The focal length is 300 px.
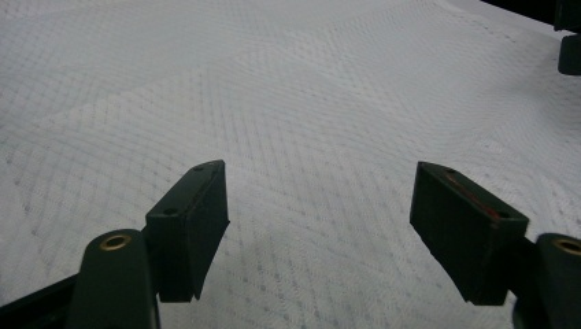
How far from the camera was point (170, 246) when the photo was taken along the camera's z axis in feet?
0.22

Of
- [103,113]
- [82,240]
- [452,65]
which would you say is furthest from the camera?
[452,65]

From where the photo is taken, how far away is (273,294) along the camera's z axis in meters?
0.11

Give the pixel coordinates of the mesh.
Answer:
(288, 103)

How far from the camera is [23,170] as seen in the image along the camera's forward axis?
13.6cm

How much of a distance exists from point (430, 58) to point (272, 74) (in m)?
0.13

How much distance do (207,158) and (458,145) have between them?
0.466 ft

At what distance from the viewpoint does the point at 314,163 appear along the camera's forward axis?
0.15 m

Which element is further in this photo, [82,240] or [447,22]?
[447,22]

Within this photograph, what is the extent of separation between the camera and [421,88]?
20.8cm

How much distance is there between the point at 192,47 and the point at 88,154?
0.11m

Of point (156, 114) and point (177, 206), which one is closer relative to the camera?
point (177, 206)

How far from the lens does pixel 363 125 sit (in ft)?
0.58

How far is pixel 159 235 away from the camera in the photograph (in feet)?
0.22

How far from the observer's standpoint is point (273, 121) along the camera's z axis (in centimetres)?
17.2

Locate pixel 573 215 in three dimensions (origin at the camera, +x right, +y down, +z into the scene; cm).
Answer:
(14.1, 2.6, 14.6)

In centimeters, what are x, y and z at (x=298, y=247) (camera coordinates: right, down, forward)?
(0.4, 3.5, 12.3)

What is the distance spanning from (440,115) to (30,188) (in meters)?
0.22
